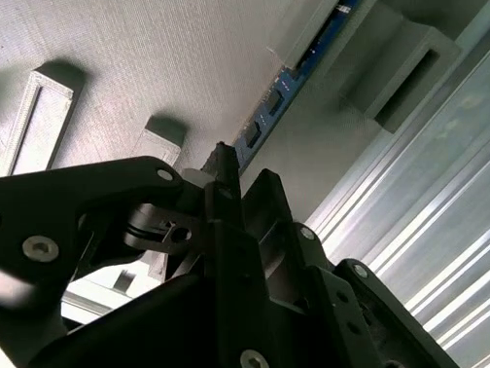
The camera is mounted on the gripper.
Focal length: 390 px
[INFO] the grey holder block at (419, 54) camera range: 12.9 cm
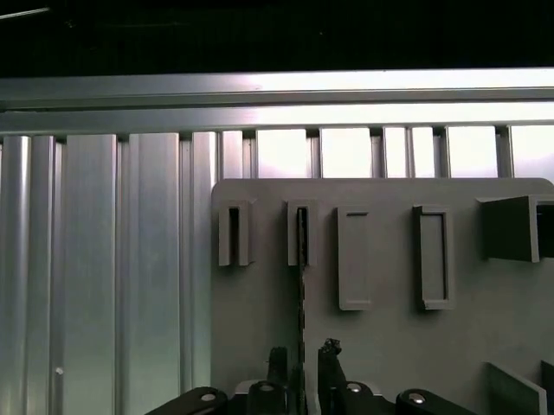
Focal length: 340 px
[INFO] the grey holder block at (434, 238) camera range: 19.3 cm
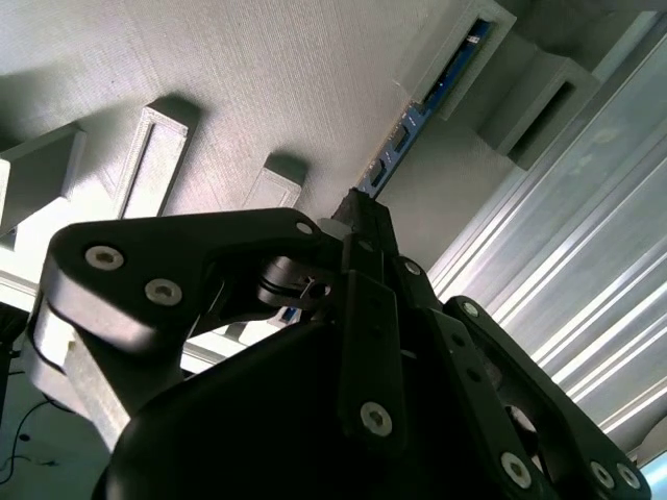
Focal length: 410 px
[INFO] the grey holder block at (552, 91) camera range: 13.2 cm
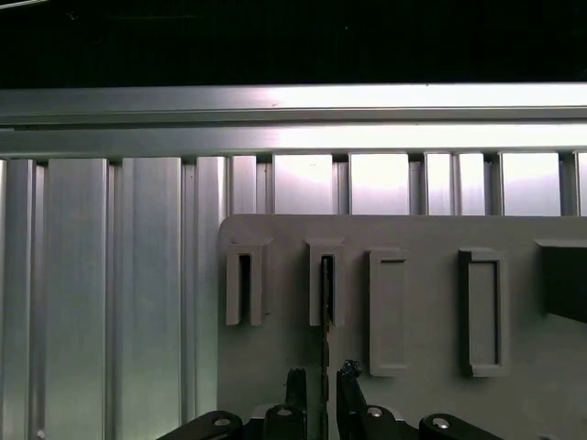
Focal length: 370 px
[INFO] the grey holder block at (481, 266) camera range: 17.1 cm
